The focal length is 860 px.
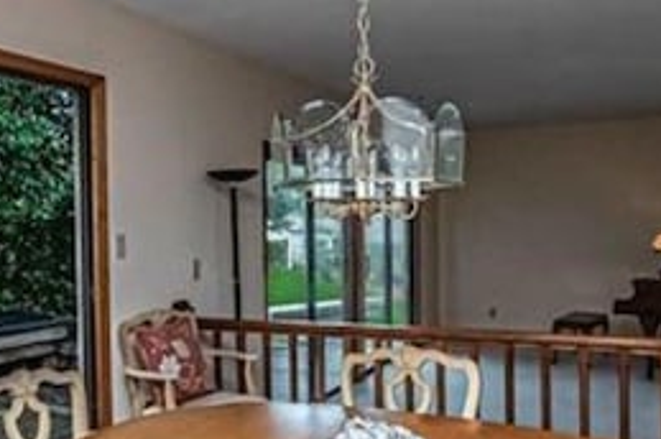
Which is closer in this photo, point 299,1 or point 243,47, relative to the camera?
point 299,1

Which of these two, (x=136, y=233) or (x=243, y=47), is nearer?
(x=136, y=233)

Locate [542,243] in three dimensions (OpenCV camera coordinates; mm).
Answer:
(2174, 250, 9402)

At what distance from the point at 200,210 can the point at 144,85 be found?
88 cm

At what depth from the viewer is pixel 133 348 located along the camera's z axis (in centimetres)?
405

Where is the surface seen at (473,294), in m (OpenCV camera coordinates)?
(1.52, 0.82, 9.71)

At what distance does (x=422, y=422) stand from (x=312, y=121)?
3.16 ft

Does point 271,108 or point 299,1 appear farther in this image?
point 271,108

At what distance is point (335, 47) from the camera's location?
5.28 metres

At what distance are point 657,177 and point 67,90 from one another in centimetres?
669

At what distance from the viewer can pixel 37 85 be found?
12.2 feet

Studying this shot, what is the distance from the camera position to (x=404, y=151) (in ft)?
7.60

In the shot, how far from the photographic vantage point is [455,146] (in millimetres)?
2550

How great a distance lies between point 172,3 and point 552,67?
300cm

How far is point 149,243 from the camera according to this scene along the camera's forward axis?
4.41m

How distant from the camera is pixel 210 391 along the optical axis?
4.32m

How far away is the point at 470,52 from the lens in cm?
549

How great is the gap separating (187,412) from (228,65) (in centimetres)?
302

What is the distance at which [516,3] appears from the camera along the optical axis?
4315mm

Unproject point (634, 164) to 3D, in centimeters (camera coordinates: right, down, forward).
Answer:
(297, -55, 903)

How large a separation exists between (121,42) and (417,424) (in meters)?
2.53
